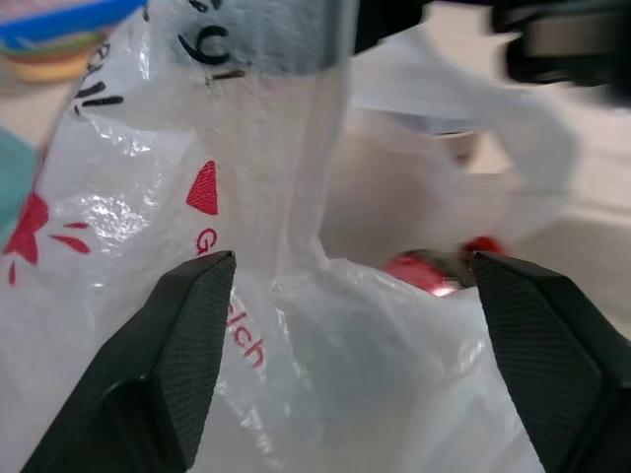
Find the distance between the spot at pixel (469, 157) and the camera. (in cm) 29.3 centimeters
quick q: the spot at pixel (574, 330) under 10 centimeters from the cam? Yes
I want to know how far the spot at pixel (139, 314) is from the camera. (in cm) 6.8 centimeters
